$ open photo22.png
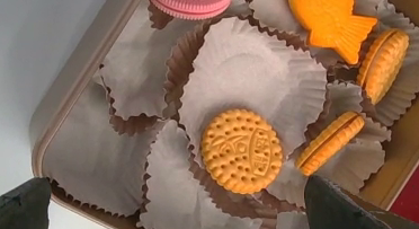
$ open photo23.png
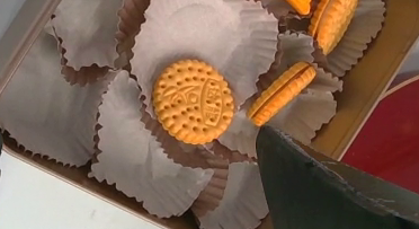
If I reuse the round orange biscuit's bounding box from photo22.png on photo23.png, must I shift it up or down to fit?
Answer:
Up
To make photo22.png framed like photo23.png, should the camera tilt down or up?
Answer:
Down
